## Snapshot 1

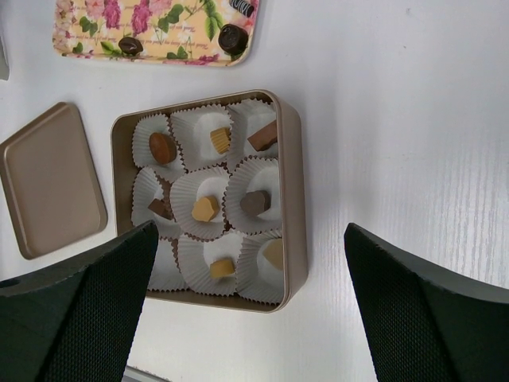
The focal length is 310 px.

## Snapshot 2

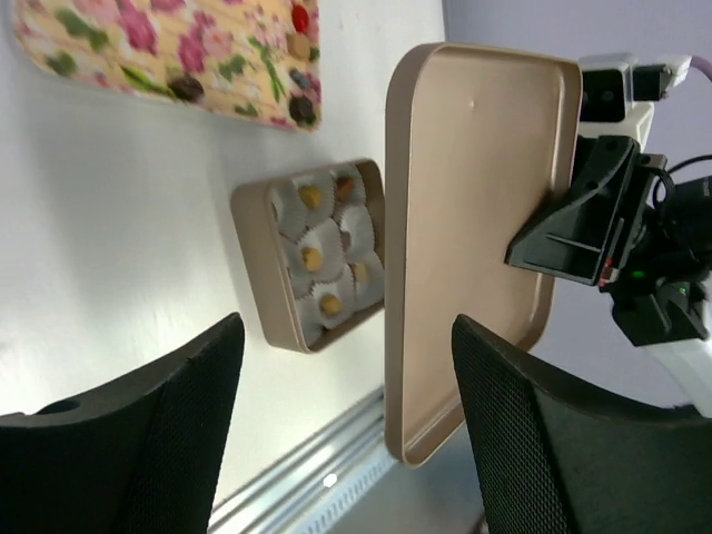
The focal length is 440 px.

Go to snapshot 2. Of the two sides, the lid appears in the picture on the right.
